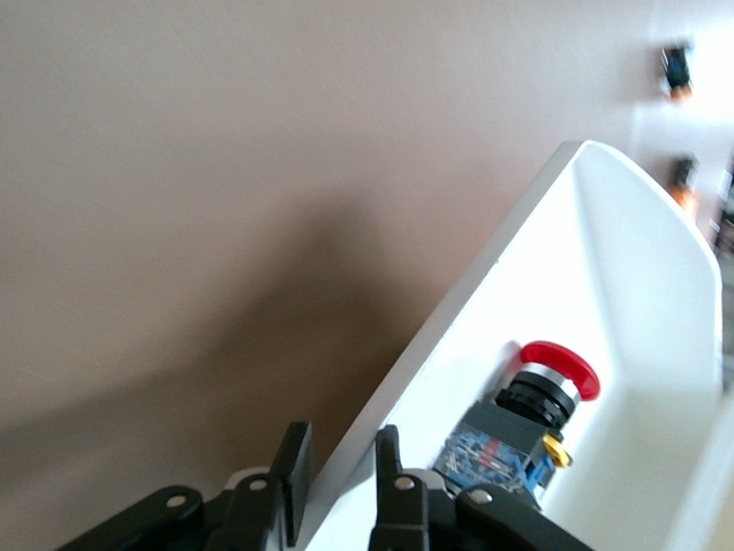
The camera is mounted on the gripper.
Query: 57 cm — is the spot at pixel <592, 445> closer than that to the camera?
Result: yep
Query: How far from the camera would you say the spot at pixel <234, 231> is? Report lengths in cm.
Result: Maybe 25 cm.
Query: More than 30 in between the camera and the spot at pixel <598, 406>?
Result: nope
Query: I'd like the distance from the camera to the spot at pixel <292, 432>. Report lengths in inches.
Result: Its depth is about 6 in.
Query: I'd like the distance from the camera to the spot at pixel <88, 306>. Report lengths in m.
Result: 0.21 m from the camera.
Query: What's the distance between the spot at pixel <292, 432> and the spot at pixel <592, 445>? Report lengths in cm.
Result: roughly 26 cm
